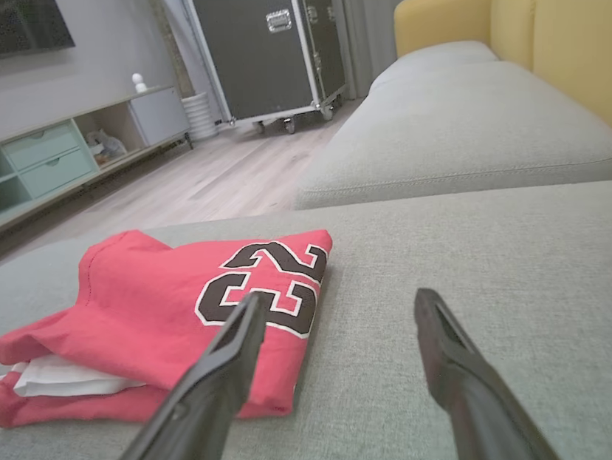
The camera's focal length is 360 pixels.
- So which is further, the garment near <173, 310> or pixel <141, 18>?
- Pixel <141, 18>.
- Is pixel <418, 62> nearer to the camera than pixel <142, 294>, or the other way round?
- Pixel <142, 294>.
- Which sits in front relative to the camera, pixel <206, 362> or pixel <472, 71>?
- Pixel <206, 362>.
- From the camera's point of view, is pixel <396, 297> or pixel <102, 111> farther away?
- Pixel <102, 111>.
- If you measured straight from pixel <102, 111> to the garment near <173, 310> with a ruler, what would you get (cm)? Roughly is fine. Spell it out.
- Two hundred ninety centimetres.
